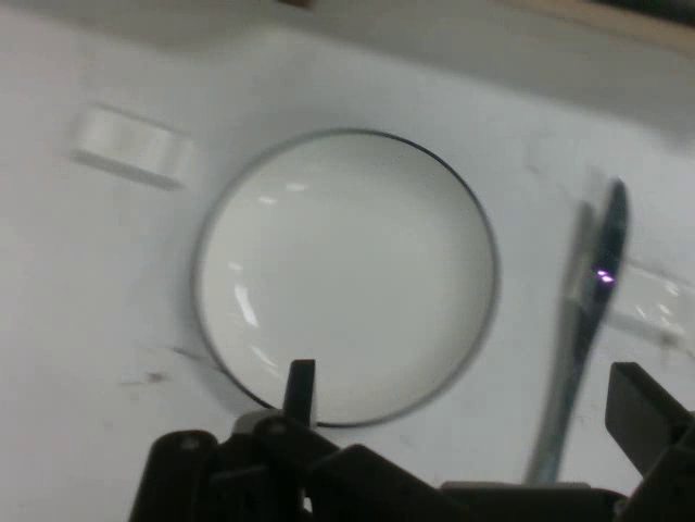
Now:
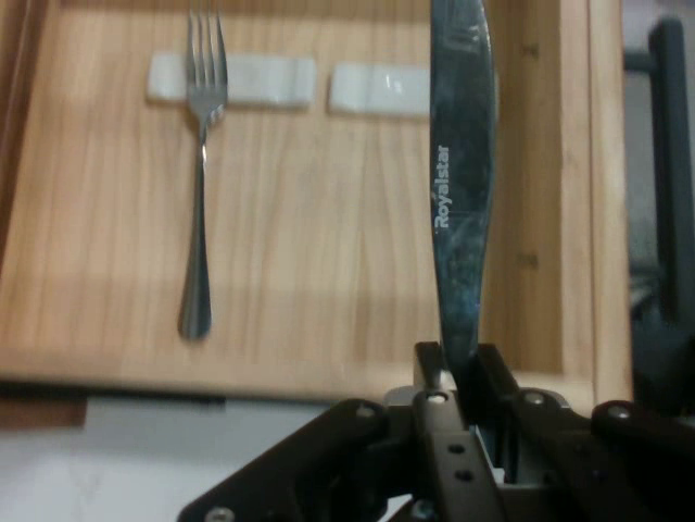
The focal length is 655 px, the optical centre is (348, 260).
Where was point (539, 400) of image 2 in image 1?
on the gripper
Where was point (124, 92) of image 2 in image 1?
out of view
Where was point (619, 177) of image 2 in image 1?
out of view
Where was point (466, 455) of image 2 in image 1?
on the gripper
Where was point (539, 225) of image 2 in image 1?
out of view
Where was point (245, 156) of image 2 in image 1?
out of view
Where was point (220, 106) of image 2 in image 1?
out of view
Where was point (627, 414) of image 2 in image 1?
on the gripper
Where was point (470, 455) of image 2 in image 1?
on the gripper
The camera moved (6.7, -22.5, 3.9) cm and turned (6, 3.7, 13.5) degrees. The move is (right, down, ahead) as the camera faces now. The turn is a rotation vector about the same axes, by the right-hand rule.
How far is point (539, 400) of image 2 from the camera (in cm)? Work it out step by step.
In image 1: it moves with the camera, so can't triangulate
Depth: about 14.1 cm
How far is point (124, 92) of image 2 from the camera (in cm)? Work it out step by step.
In image 1: out of view, so can't triangulate
Depth: about 44.3 cm
